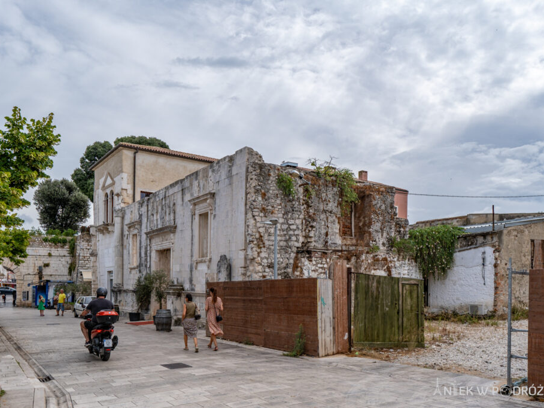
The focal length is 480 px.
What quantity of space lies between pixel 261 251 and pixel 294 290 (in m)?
4.55

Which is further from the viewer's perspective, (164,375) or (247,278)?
(247,278)

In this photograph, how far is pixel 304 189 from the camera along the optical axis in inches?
658

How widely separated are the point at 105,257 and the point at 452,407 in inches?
1086

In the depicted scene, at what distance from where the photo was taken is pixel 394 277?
11.5 metres

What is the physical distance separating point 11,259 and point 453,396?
21.0 m

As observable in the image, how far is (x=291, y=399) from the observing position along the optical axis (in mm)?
6584

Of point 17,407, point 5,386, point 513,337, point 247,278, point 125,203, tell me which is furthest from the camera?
point 125,203

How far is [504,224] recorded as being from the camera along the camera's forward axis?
18535 millimetres

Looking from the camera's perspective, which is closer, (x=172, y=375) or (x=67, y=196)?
(x=172, y=375)

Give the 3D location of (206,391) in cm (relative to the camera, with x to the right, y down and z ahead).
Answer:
(-97, 278, 705)

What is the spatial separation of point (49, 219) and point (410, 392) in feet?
154

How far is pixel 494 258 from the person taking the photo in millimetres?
17766

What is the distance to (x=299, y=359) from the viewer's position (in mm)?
10042

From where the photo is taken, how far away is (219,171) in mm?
17146

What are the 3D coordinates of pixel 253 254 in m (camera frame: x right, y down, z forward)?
(-0.59, 1.61, 15.18)

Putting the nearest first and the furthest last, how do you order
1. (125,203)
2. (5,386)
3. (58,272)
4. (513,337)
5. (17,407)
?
(17,407) < (5,386) < (513,337) < (125,203) < (58,272)

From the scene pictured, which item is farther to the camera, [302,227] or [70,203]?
[70,203]

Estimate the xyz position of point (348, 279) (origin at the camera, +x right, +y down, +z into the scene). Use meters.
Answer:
(1.71, 1.69, 10.71)

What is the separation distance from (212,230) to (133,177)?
45.3 ft

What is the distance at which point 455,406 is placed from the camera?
20.3 feet

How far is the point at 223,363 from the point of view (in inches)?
381

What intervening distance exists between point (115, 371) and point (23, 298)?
37745 mm
